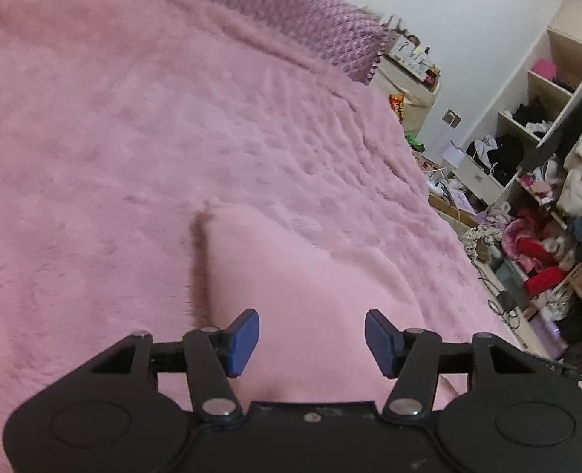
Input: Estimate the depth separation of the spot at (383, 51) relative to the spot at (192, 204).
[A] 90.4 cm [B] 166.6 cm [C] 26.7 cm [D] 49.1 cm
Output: A
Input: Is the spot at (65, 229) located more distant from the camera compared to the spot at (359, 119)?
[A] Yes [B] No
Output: B
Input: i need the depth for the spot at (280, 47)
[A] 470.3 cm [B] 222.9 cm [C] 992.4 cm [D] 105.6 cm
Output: D
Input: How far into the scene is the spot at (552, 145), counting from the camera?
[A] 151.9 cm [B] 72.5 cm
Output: A
